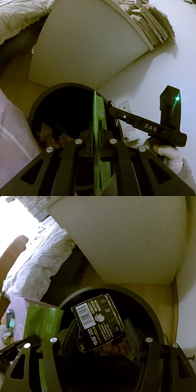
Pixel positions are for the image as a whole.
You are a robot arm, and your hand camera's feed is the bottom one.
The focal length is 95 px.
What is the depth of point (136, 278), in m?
0.66
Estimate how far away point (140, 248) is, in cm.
40.8
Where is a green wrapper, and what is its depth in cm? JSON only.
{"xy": [43, 322], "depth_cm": 13.0}
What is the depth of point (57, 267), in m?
0.63
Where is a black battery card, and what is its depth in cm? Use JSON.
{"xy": [98, 322], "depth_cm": 12.8}
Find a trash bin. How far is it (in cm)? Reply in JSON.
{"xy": [144, 308], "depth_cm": 16.8}
